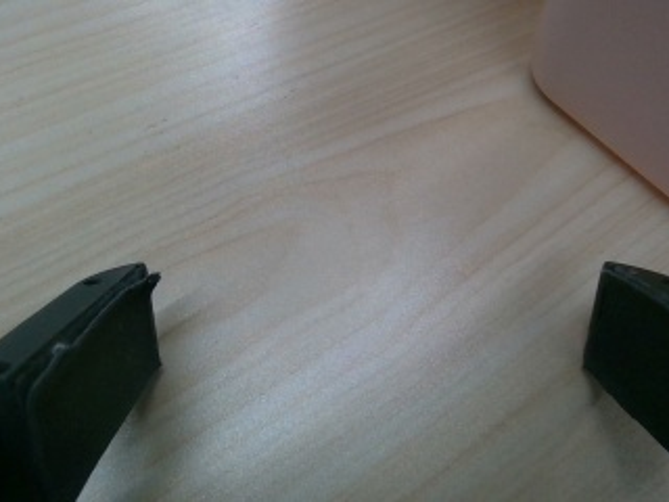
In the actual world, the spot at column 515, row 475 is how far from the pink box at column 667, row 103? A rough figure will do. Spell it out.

Nine centimetres

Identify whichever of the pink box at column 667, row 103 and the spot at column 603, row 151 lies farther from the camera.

The spot at column 603, row 151

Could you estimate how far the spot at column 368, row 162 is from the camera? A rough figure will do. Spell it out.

Twelve centimetres

